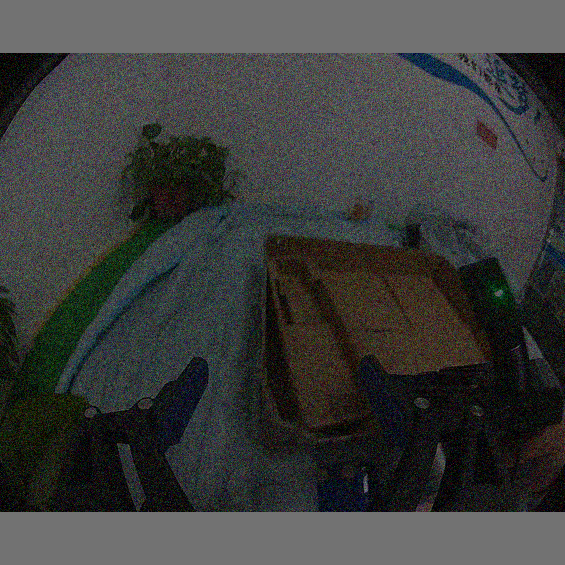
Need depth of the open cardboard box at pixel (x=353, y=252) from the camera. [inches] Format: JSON {"value_in": 17.5}
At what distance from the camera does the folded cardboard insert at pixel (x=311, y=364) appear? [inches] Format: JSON {"value_in": 8.8}
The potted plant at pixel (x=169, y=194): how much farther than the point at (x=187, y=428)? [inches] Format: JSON {"value_in": 16.8}
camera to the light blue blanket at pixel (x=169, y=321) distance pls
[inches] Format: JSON {"value_in": 12.6}
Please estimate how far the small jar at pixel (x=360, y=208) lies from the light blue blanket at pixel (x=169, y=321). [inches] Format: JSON {"value_in": 33.3}
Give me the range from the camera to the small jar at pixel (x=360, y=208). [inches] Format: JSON {"value_in": 33.1}
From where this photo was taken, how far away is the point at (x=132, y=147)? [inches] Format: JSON {"value_in": 18.7}
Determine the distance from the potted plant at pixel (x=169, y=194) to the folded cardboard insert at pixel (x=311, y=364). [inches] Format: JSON {"value_in": 28.7}
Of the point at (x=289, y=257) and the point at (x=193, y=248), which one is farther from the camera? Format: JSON {"value": "point at (x=193, y=248)"}
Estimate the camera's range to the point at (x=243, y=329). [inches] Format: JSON {"value_in": 13.0}
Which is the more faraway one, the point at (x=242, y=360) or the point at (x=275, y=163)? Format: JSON {"value": "point at (x=275, y=163)"}
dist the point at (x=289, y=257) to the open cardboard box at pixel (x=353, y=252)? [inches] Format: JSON {"value_in": 6.1}
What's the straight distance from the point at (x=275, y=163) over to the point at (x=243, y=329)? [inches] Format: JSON {"value_in": 29.8}
